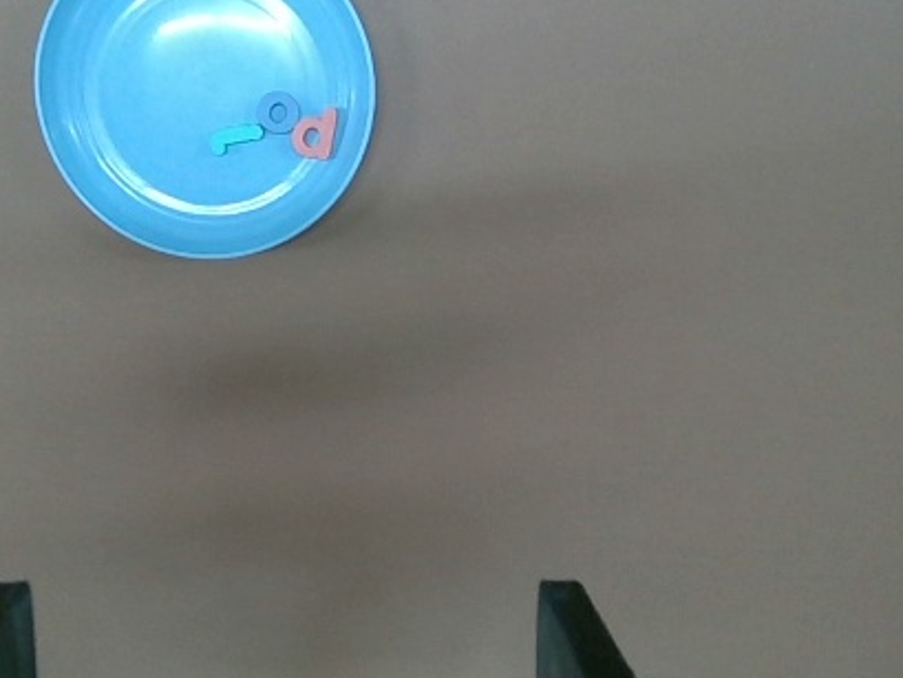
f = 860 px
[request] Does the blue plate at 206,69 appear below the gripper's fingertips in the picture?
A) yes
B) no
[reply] B
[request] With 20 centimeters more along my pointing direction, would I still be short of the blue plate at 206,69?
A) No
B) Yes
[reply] B
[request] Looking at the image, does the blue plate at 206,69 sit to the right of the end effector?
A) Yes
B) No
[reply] B
